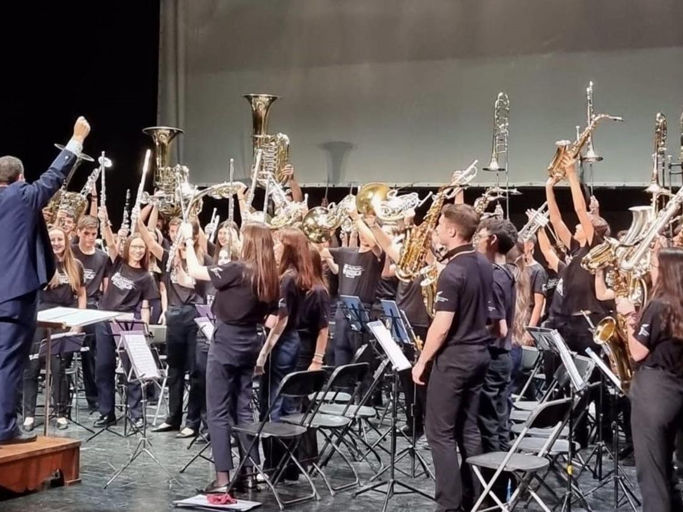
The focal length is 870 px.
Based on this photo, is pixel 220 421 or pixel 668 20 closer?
pixel 220 421

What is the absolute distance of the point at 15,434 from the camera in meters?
5.71

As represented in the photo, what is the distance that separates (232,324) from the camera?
18.5ft

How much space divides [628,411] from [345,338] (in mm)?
2910

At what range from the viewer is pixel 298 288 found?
6.25m

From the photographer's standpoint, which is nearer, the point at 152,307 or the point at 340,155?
the point at 152,307

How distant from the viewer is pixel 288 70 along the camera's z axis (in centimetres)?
1286

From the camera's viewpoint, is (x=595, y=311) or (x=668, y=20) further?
(x=668, y=20)

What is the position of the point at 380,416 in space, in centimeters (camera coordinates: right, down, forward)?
(38, 155, 838)

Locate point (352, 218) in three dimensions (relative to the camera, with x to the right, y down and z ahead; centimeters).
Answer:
(10, -34, 772)

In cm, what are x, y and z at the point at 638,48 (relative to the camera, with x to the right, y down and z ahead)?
(382, -267, 1110)

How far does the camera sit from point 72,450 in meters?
6.03

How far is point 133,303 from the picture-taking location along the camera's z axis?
8.23 m

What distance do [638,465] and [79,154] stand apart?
153 inches

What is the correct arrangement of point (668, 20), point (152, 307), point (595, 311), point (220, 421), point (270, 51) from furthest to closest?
point (270, 51) → point (668, 20) → point (152, 307) → point (595, 311) → point (220, 421)

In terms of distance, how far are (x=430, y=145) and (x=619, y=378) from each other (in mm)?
7423

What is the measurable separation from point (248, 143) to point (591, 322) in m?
7.10

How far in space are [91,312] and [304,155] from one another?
273 inches

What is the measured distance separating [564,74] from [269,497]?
7.68 meters

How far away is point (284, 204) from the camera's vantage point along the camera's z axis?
28.0ft

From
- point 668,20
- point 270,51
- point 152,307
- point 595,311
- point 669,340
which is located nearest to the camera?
point 669,340

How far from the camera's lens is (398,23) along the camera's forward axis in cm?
1231

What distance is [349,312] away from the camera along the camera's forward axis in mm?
7668
